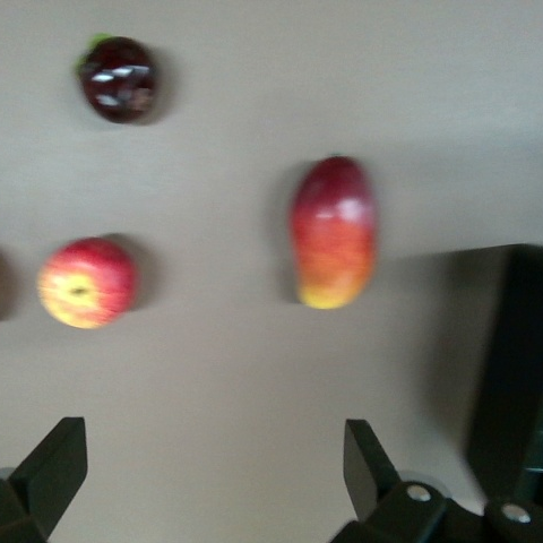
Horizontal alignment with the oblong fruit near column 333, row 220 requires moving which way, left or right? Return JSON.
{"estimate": "right"}

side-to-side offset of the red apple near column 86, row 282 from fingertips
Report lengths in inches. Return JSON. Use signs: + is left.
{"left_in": 4.3}

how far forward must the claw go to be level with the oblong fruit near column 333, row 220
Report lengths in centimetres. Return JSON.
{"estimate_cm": 16.8}

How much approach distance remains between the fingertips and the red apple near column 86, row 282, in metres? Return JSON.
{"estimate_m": 0.176}

